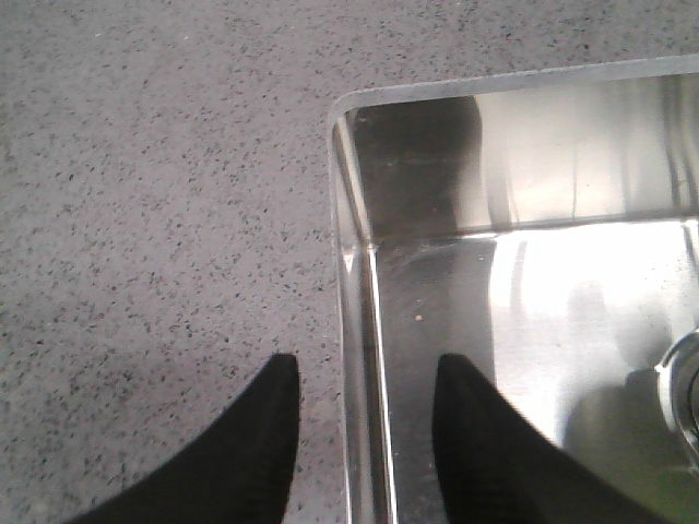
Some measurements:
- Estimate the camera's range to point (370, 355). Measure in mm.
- Maybe 436 mm.
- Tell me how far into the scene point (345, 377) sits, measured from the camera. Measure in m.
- The camera is 0.247 m from point (345, 377).
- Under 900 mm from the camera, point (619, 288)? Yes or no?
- yes
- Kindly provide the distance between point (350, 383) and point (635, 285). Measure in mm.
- Looks like 317 mm.
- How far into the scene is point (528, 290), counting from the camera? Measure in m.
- It's 0.452 m away.
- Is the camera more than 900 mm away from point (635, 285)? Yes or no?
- no
